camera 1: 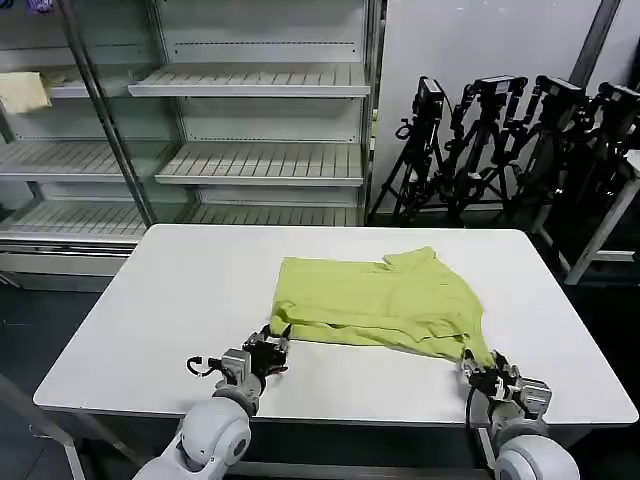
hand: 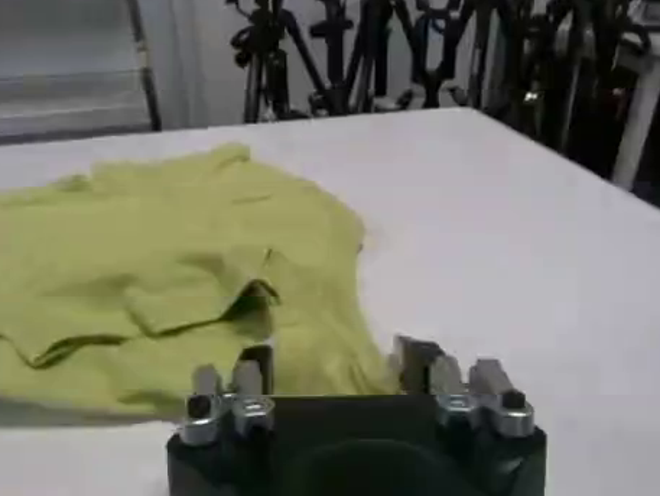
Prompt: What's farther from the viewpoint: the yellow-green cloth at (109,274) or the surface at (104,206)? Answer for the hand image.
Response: The surface at (104,206)

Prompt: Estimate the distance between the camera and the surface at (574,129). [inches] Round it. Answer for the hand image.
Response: 49 inches

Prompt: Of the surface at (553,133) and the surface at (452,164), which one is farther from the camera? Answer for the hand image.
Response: The surface at (553,133)

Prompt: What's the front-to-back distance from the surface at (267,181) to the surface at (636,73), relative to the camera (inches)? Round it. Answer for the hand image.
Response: 31 inches

